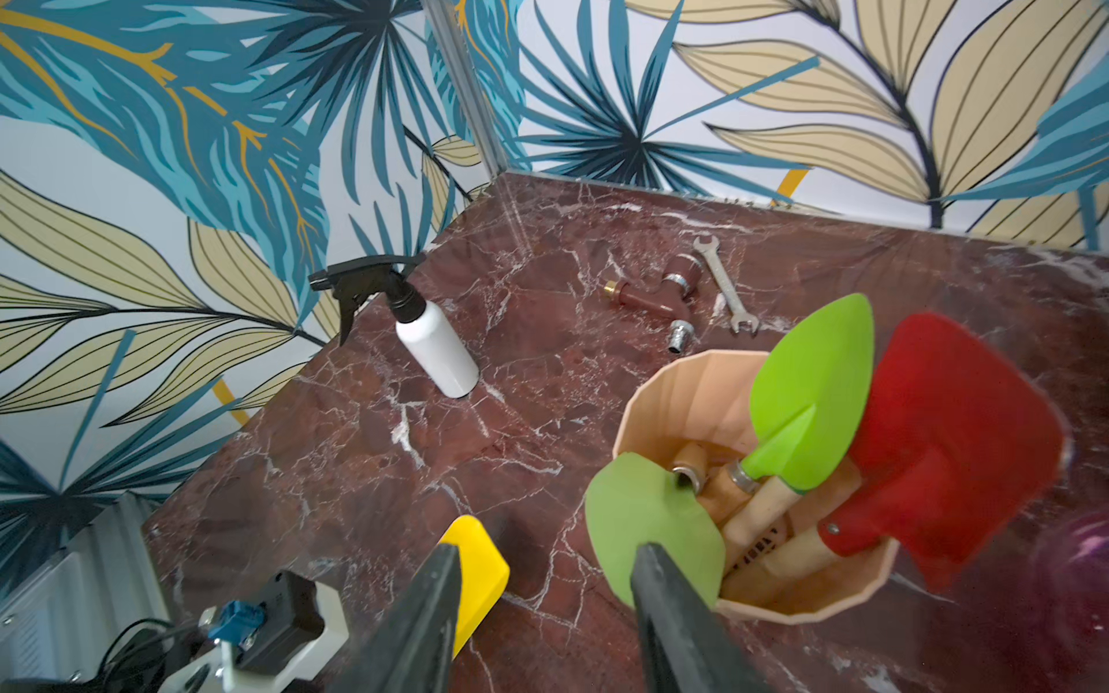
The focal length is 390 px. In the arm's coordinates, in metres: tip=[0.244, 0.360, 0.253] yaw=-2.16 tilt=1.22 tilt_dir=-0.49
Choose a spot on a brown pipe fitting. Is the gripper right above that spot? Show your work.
Brown pipe fitting: at (664, 301)
Going straight down, the gripper lands at: (636, 668)
Error right in the image: about 0.075 m
Error up in the image: about 0.289 m
Image right, in the arm's axes = (cos(yaw), sin(yaw)) = (cos(-2.16), sin(-2.16)) = (-0.556, -0.831)
Image up, in the arm's axes = (-sin(yaw), cos(yaw)) = (0.831, -0.556)
Move = error right * image right + error up * image up = 0.075 * (-0.556, -0.831) + 0.289 * (0.831, -0.556) = (0.198, -0.223) m
Goal = tip + move = (0.244, 0.360) + (0.198, -0.223) = (0.442, 0.137) m
Length of the move = sqrt(0.198^2 + (-0.223)^2) = 0.298 m
Lined up (within 0.02 m)? 0.298 >= 0.02, so no
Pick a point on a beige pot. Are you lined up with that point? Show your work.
Beige pot: at (687, 405)
Going straight down, the gripper lands at: (636, 668)
Error right in the image: about 0.064 m
Error up in the image: about 0.137 m
Image right, in the arm's axes = (cos(yaw), sin(yaw)) = (cos(-2.16), sin(-2.16)) = (-0.556, -0.831)
Image up, in the arm's axes = (-sin(yaw), cos(yaw)) = (0.831, -0.556)
Move = error right * image right + error up * image up = 0.064 * (-0.556, -0.831) + 0.137 * (0.831, -0.556) = (0.078, -0.129) m
Goal = tip + move = (0.244, 0.360) + (0.078, -0.129) = (0.322, 0.231) m
Length of the move = sqrt(0.078^2 + (-0.129)^2) = 0.151 m
Lined up (within 0.02 m)? 0.151 >= 0.02, so no
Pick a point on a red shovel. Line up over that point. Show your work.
Red shovel: at (960, 446)
Going straight down, the gripper lands at: (636, 668)
Error right in the image: about 0.138 m
Error up in the image: about 0.044 m
Image right, in the arm's axes = (cos(yaw), sin(yaw)) = (cos(-2.16), sin(-2.16)) = (-0.556, -0.831)
Image up, in the arm's axes = (-sin(yaw), cos(yaw)) = (0.831, -0.556)
Move = error right * image right + error up * image up = 0.138 * (-0.556, -0.831) + 0.044 * (0.831, -0.556) = (-0.040, -0.139) m
Goal = tip + move = (0.244, 0.360) + (-0.040, -0.139) = (0.204, 0.221) m
Length of the move = sqrt((-0.040)^2 + (-0.139)^2) = 0.145 m
Lined up before the move (within 0.02 m)? 0.145 >= 0.02, so no
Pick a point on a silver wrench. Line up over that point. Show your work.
Silver wrench: at (741, 319)
Going straight down, the gripper lands at: (636, 668)
Error right in the image: about 0.147 m
Error up in the image: about 0.263 m
Image right, in the arm's axes = (cos(yaw), sin(yaw)) = (cos(-2.16), sin(-2.16)) = (-0.556, -0.831)
Image up, in the arm's axes = (-sin(yaw), cos(yaw)) = (0.831, -0.556)
Move = error right * image right + error up * image up = 0.147 * (-0.556, -0.831) + 0.263 * (0.831, -0.556) = (0.137, -0.268) m
Goal = tip + move = (0.244, 0.360) + (0.137, -0.268) = (0.381, 0.092) m
Length of the move = sqrt(0.137^2 + (-0.268)^2) = 0.301 m
Lined up before the move (within 0.02 m)? 0.301 >= 0.02, so no
